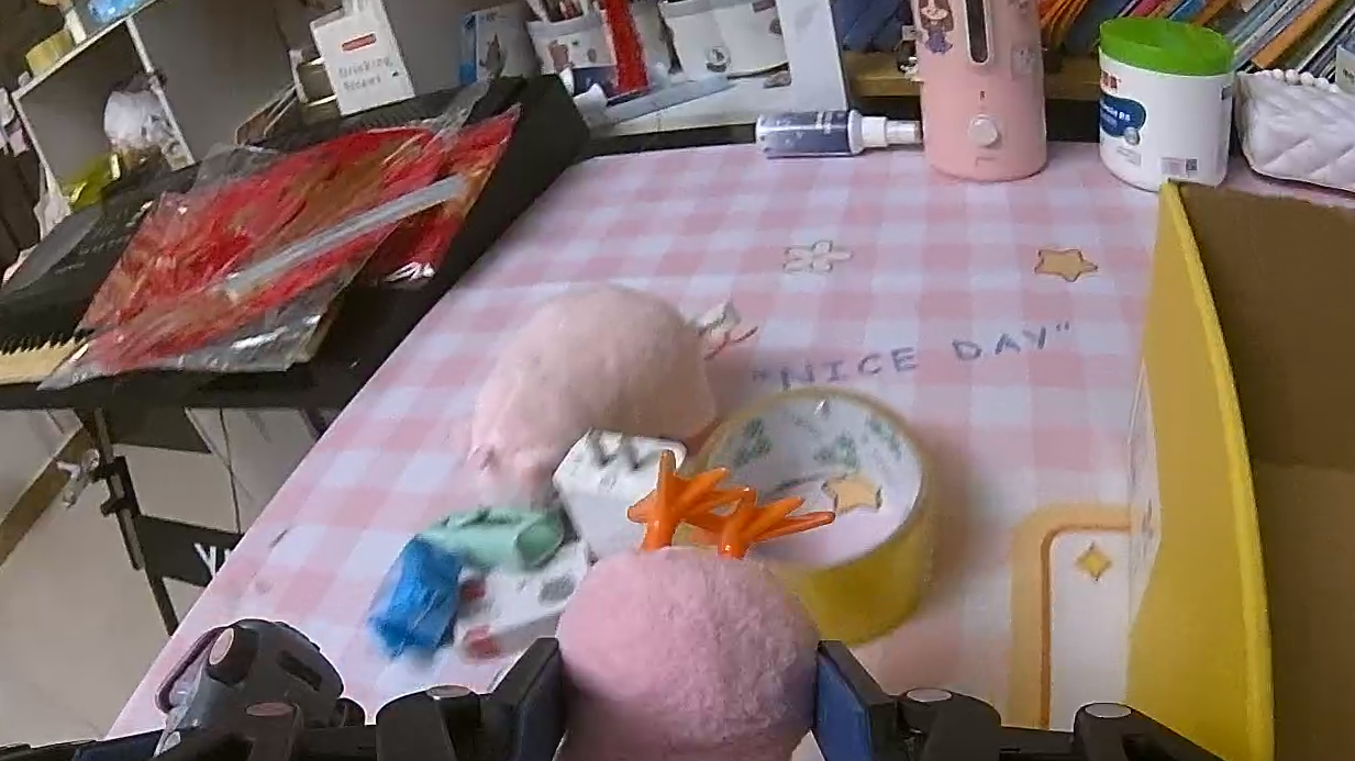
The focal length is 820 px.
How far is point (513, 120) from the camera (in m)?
0.573
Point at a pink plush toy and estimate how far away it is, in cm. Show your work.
Location: (606, 356)
Opposite edges: (472, 423), (699, 345)
Size in the image = √((699 - 472)² + (423 - 345)²) = 240 px
True size ≈ 9.6 cm
Distance = focal length × true size / size in the image = 820 × 9.6 / 240 = 32.8 cm
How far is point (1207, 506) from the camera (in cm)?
15.6
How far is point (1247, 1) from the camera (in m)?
0.457
